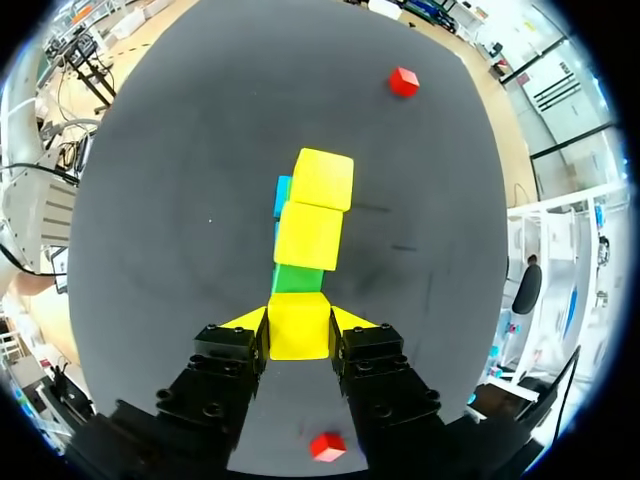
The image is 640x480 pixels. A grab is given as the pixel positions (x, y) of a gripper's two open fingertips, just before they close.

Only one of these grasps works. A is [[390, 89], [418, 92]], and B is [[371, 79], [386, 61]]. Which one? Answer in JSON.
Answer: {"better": "A", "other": "misses"}

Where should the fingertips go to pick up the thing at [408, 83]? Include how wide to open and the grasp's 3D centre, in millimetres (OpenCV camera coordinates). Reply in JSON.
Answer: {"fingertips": [[381, 81], [420, 90]], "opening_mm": 72, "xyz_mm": [136, -209, 222]}

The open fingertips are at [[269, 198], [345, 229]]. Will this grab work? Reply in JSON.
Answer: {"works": true}

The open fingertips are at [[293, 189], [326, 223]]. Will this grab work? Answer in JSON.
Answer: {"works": false, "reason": "too_narrow"}

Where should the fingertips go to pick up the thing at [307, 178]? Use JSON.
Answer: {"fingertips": [[265, 204], [347, 226]]}

